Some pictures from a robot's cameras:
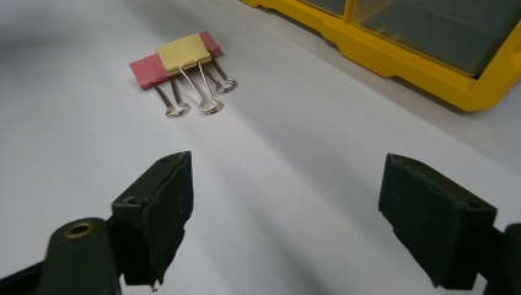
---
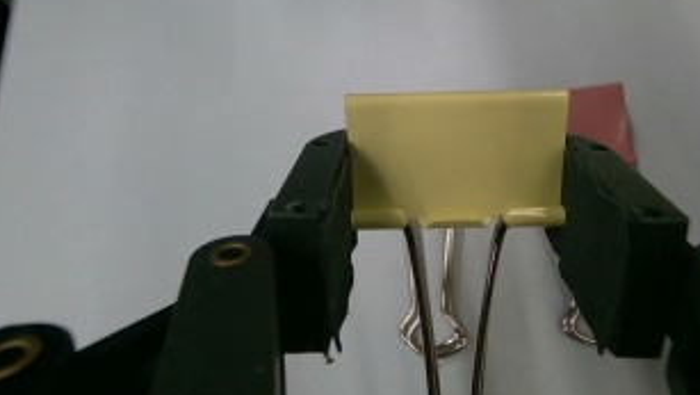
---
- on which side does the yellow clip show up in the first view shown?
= left
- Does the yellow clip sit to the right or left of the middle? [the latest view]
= right
